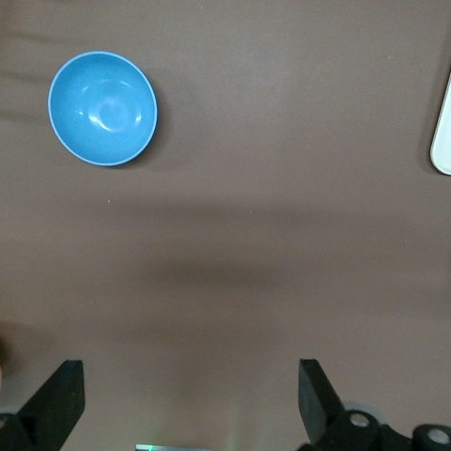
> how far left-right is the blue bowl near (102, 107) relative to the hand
14 cm to the left.
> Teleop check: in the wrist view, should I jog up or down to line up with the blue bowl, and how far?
19 cm up.
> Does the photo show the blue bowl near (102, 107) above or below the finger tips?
Above.
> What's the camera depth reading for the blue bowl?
Roughly 48 cm.
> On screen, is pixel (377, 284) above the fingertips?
Yes.
